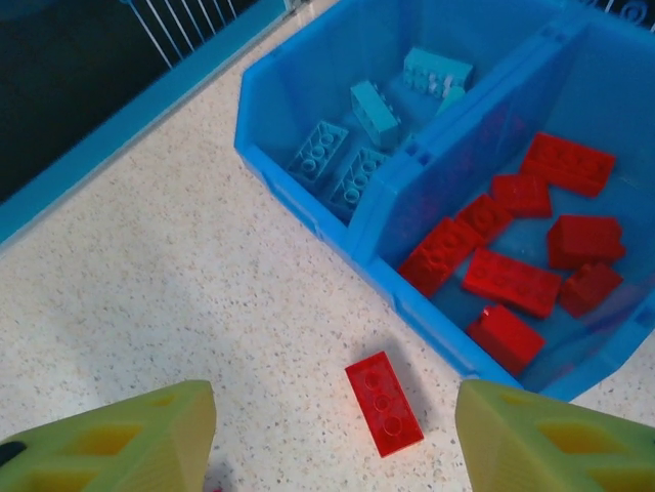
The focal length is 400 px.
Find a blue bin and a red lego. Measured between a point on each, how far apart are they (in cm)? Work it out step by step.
Blue bin: pixel (560, 69), depth ≈ 28.6 cm
Red lego: pixel (392, 422), depth ≈ 27.3 cm
Gap across the image ≈ 27.7 cm
Depth gap = 28.6 - 27.3 = 1.3 cm
Distance = sqrt(gap across the image^2 + depth gap^2) = sqrt(27.7^2 + 1.3^2) = 27.7 cm
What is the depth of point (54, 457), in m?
0.06
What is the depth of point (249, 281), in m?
0.36
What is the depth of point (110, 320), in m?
0.36
